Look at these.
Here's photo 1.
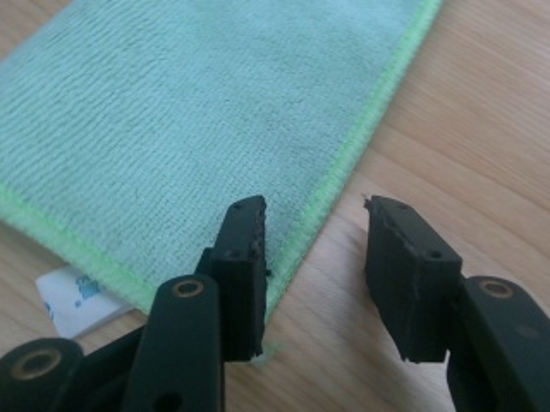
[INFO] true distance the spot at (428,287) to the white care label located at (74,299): 10.0 centimeters.
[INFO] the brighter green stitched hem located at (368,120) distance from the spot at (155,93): 7.1 centimeters.
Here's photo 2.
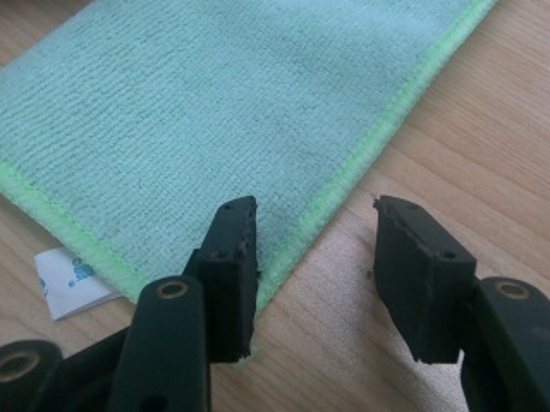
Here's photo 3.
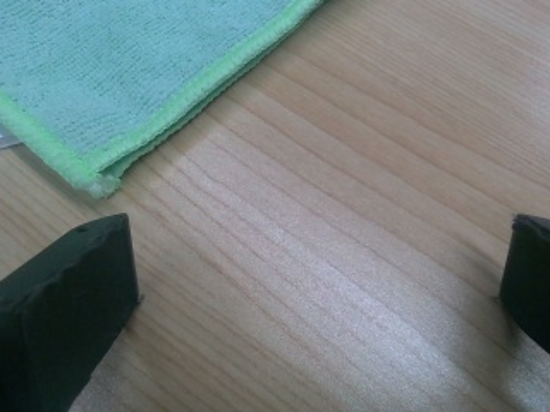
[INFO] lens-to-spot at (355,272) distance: 9.8 centimeters.
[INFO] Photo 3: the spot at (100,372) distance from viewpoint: 8.9 centimeters.
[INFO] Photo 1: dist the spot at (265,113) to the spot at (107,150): 5.0 centimeters.
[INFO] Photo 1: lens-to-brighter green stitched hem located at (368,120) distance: 12.0 centimeters.
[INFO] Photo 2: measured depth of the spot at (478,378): 6.2 centimeters.
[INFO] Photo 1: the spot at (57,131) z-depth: 11.6 centimeters.
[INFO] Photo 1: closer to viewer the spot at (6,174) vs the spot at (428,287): The spot at (428,287).
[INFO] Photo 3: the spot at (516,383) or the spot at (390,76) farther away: The spot at (390,76).
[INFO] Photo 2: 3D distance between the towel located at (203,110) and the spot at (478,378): 10.1 centimeters.
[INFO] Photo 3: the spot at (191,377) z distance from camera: 8.8 centimeters.
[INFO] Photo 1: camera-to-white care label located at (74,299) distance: 11.3 centimeters.
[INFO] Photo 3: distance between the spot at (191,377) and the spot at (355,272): 4.8 centimeters.
